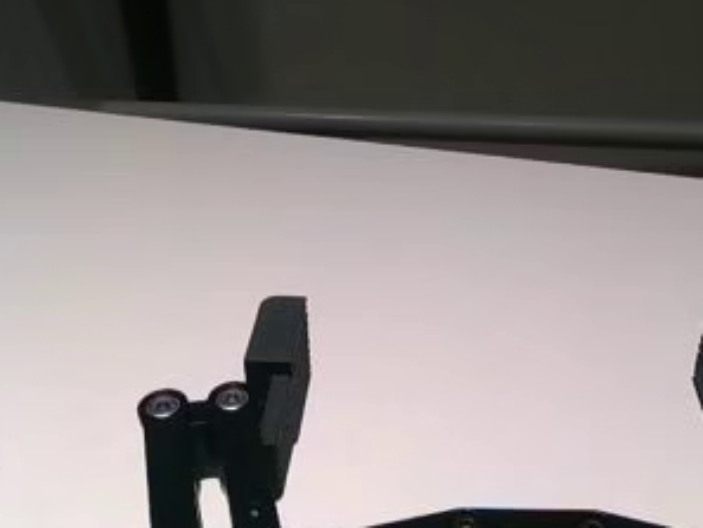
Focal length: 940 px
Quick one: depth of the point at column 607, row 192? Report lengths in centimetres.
43.8

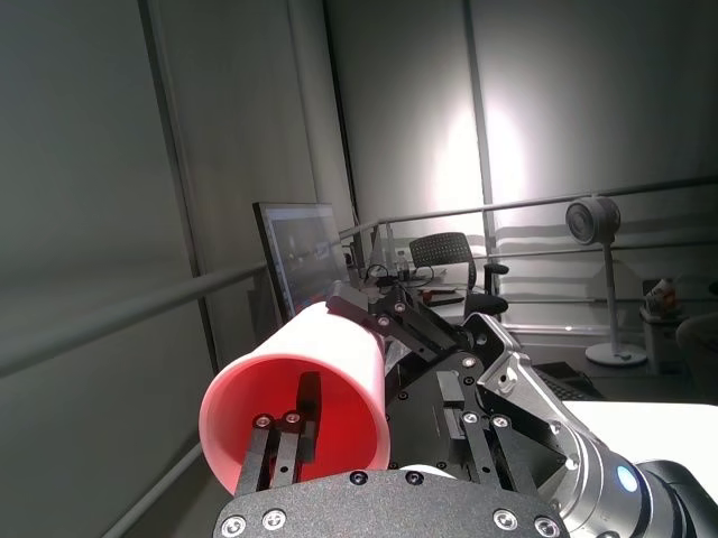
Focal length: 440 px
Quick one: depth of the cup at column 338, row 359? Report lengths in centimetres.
14.8

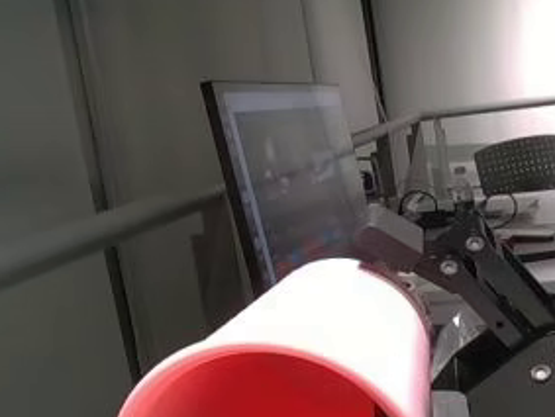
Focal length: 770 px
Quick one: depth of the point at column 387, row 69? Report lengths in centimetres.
336.0

